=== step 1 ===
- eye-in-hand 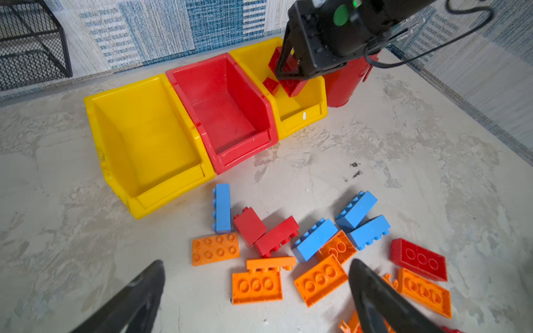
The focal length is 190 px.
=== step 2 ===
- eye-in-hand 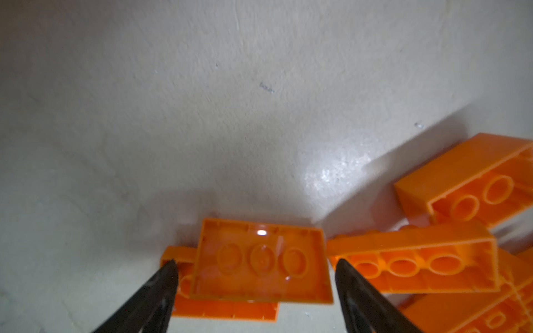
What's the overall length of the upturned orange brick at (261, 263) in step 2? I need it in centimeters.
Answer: The longest visible dimension of the upturned orange brick at (261, 263) in step 2 is 6.1 cm.
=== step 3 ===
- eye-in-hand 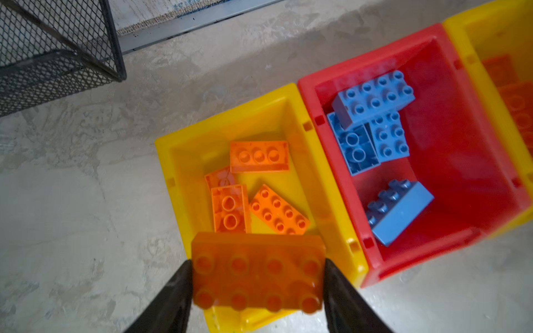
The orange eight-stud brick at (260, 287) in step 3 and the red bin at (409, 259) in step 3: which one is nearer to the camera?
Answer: Depth-wise, of the orange eight-stud brick at (260, 287) in step 3 and the red bin at (409, 259) in step 3, the nearer is the orange eight-stud brick.
